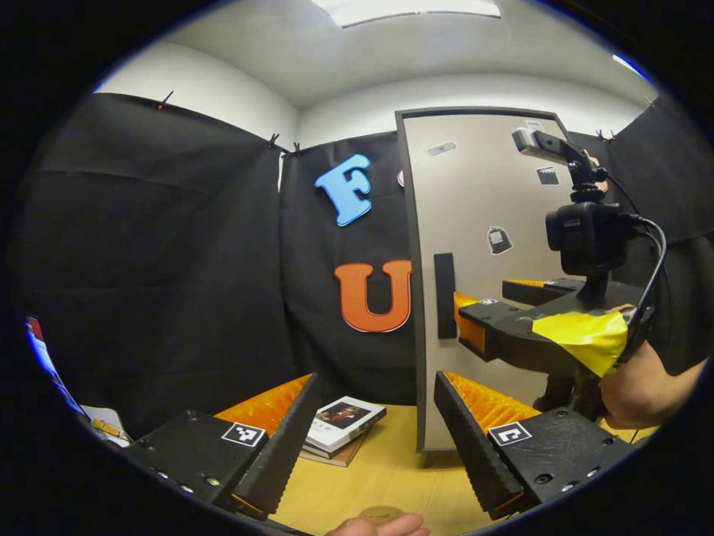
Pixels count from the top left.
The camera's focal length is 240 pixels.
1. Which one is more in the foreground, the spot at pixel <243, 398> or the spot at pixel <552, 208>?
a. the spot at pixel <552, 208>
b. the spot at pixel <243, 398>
a.
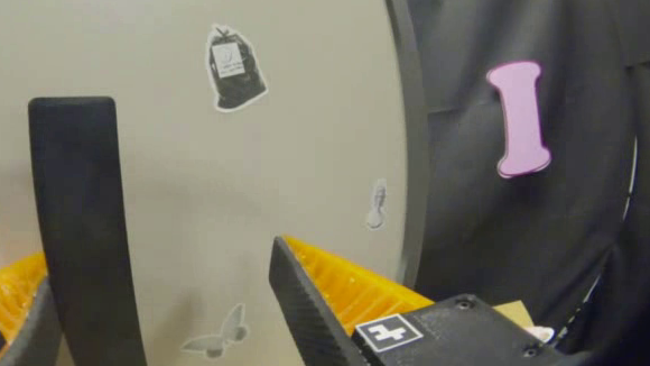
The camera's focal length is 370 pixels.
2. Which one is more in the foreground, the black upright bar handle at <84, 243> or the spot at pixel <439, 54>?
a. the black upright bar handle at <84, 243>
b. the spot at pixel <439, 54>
a.
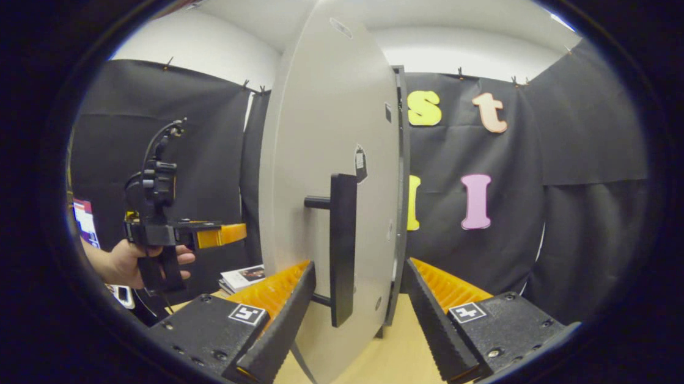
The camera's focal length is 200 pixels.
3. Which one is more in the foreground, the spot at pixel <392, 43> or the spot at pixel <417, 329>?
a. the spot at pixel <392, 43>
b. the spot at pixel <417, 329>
b.
